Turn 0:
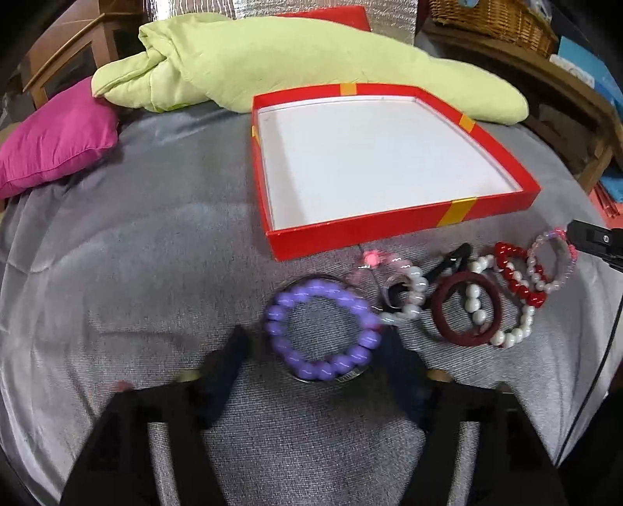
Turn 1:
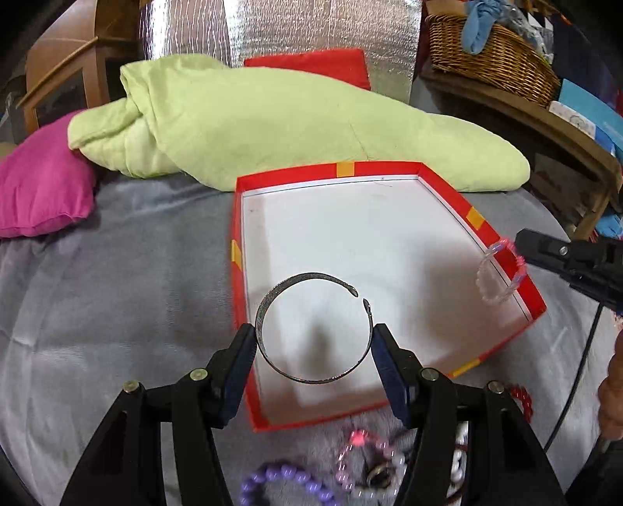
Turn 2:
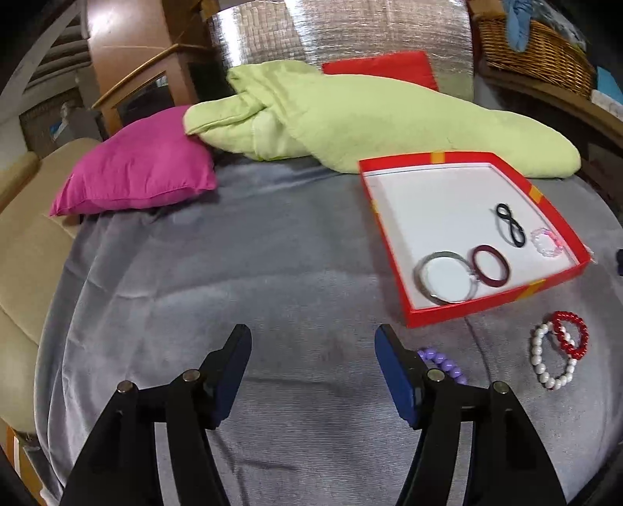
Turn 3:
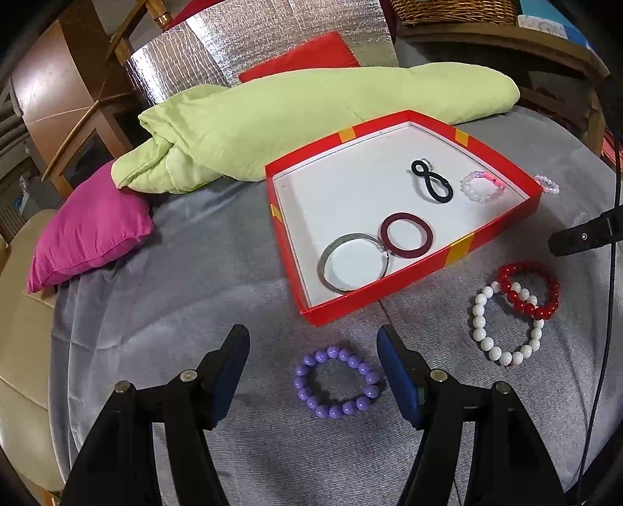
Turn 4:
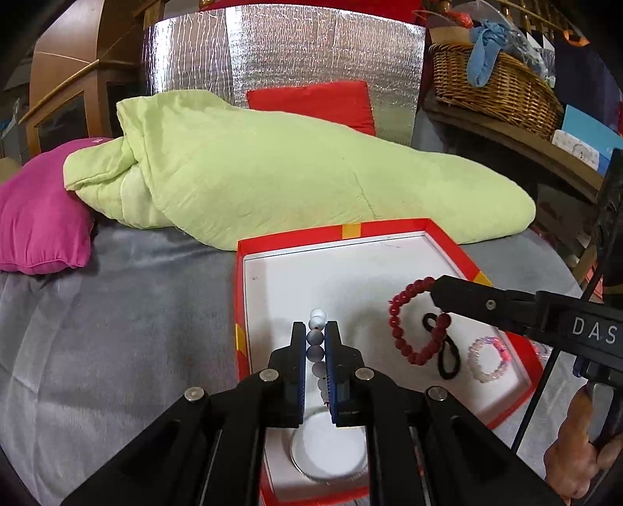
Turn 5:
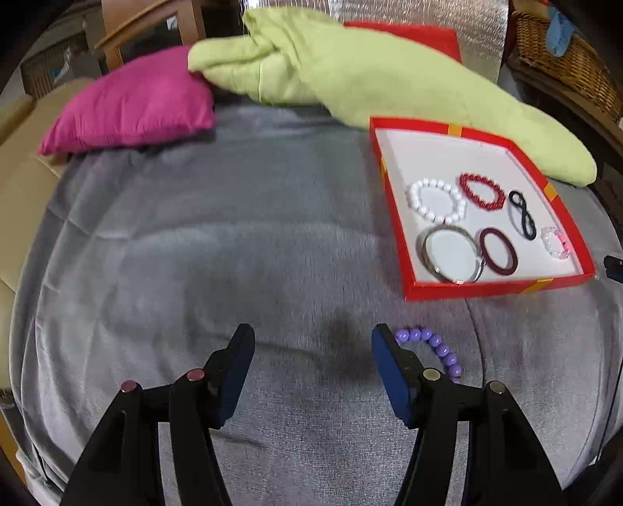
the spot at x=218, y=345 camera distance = 158 mm
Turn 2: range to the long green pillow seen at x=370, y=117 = 306 mm
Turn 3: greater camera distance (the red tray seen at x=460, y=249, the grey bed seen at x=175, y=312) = the grey bed
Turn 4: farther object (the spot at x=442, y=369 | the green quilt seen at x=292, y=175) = the green quilt seen at x=292, y=175
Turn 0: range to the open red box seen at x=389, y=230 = 152 mm
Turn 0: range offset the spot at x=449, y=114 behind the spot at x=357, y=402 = 141 mm
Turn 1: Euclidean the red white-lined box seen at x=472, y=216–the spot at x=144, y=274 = 374 mm
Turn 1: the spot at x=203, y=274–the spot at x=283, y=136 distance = 187 mm
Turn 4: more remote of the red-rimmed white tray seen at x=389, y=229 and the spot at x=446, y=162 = the spot at x=446, y=162
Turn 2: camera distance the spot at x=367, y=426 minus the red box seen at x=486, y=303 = -28 mm
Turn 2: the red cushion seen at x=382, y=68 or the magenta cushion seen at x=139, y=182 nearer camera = the magenta cushion
